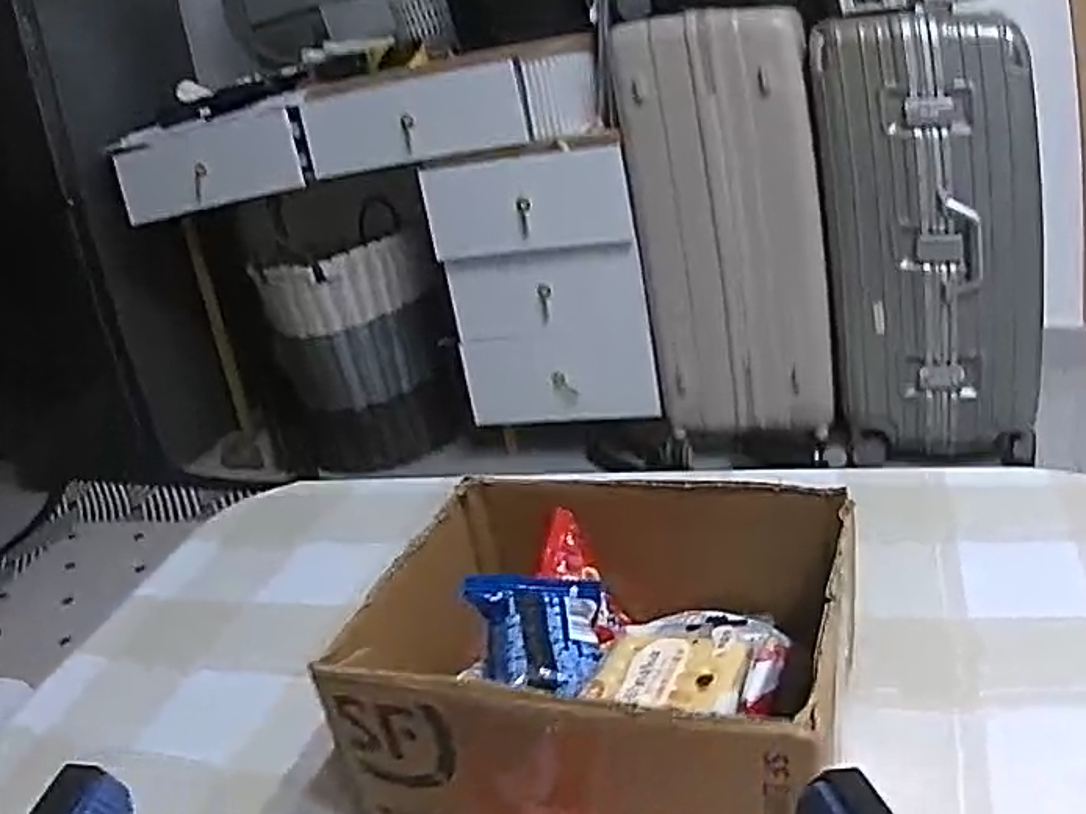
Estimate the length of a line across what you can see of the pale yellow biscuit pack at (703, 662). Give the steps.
Real size ≈ 7.2 cm
Edge pixels: (606, 650), (783, 673)
Size in the image = √((783 - 606)² + (673 - 650)²) = 178 px
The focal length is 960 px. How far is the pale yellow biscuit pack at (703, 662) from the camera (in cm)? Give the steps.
Depth = focal length × real size / size in the image = 960 × 7.2 / 178 = 38.8 cm
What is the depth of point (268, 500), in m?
0.769
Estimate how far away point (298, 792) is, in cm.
45.4
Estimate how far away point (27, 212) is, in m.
1.776
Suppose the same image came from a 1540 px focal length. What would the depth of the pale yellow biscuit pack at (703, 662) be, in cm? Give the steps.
Depth = focal length × real size / size in the image = 1540 × 7.2 / 178 = 62.3 cm
